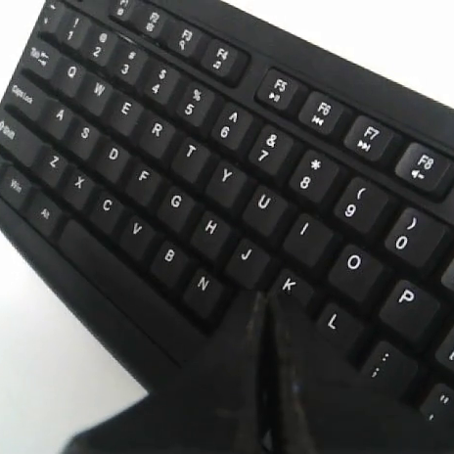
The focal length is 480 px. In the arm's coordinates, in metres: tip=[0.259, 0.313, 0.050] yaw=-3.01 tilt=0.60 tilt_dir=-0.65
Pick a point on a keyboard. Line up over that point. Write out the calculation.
Keyboard: at (179, 157)
Going straight down, the gripper lands at: (318, 326)
Error right in the picture: about -0.058 m
Error up in the picture: about 0.059 m
Picture right, in the arm's axes = (cos(yaw), sin(yaw)) = (cos(-3.01), sin(-3.01)) = (-0.991, -0.131)
Picture up, in the arm's axes = (-sin(yaw), cos(yaw)) = (0.131, -0.991)
Move = error right * picture right + error up * picture up = -0.058 * (-0.991, -0.131) + 0.059 * (0.131, -0.991) = (0.065, -0.051) m
Target = tip + move = (0.259, 0.313) + (0.065, -0.051) = (0.324, 0.262) m
Distance to move = sqrt(0.065^2 + (-0.051)^2) = 0.083 m
Lined up before moving (within 0.02 m)? 0.083 >= 0.02, so no
